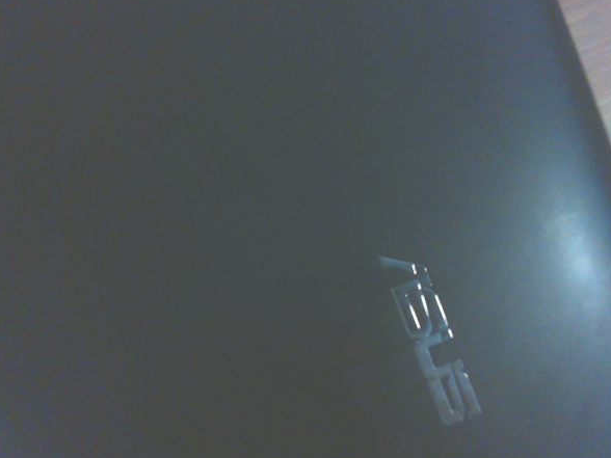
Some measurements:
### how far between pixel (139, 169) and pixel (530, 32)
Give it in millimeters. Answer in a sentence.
Pixel (139, 169) and pixel (530, 32) are 135 mm apart.

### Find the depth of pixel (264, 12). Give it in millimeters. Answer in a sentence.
The scene depth at pixel (264, 12) is 207 mm.

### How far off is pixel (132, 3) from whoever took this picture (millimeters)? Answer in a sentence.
Measured from the camera, pixel (132, 3) is 205 mm away.

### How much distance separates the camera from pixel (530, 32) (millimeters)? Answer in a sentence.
The range from the camera to pixel (530, 32) is 210 mm.

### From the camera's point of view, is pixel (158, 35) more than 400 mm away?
nope

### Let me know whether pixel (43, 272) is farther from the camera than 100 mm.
yep

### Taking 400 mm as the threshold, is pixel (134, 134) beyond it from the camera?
nope

